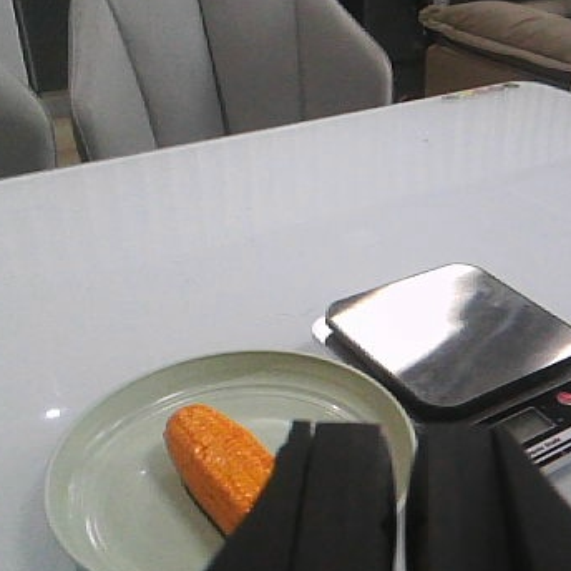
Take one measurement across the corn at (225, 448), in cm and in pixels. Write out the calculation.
Actual size ≈ 4.1 cm
Endpoints: (188, 487), (246, 428)
Size in pixels = sqrt((246 - 188)^2 + (487 - 428)^2) = 83 px
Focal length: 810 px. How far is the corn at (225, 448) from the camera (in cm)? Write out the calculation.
Depth = focal length * actual size / size in pixels = 810 * 4.1 / 83 = 40.0 cm
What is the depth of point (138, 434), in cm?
47.9
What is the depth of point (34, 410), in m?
0.519
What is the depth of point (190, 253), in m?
0.713
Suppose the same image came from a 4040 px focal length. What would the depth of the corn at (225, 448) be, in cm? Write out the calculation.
Depth = focal length * actual size / size in pixels = 4040 * 4.1 / 83 = 199.6 cm
